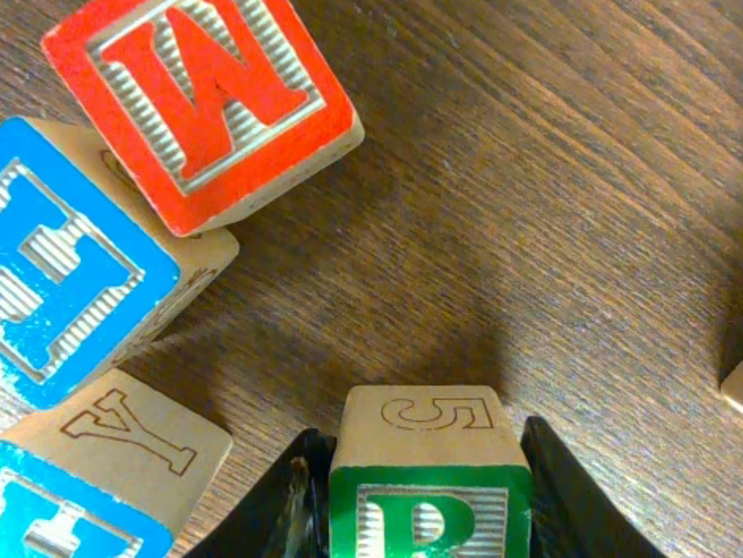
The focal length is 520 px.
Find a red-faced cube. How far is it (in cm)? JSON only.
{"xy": [193, 68], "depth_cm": 6.5}
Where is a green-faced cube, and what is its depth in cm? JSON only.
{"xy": [432, 478], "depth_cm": 7.3}
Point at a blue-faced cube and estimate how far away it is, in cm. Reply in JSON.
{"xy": [46, 256], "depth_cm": 6.9}
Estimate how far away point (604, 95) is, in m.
0.10
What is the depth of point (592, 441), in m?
0.11
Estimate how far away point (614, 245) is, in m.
0.10
